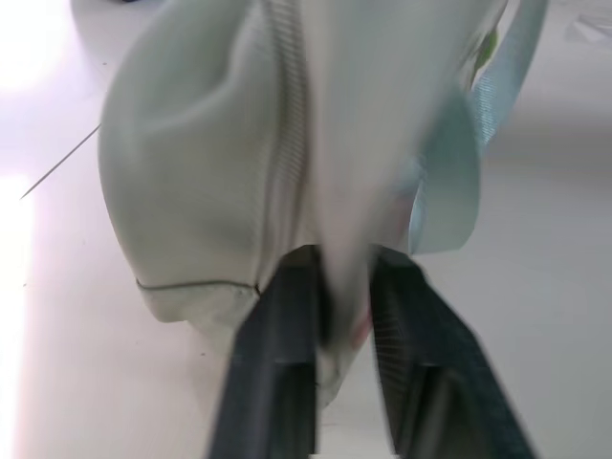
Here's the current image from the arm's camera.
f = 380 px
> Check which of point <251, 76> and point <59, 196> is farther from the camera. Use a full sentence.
Out of point <251, 76> and point <59, 196>, the one further from the camera is point <59, 196>.
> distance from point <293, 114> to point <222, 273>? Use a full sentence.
The straight-line distance between point <293, 114> and point <222, 273> is 55 mm.
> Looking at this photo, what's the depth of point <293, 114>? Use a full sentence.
Point <293, 114> is at a depth of 83 mm.
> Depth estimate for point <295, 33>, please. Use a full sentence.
The camera is separated from point <295, 33> by 75 mm.
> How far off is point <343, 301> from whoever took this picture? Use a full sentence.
Point <343, 301> is at a depth of 83 mm.
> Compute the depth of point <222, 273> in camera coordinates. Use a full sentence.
The depth of point <222, 273> is 115 mm.
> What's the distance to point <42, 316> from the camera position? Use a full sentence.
The depth at point <42, 316> is 203 mm.
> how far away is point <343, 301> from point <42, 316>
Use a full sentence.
Measured point to point, point <42, 316> and point <343, 301> are 195 mm apart.
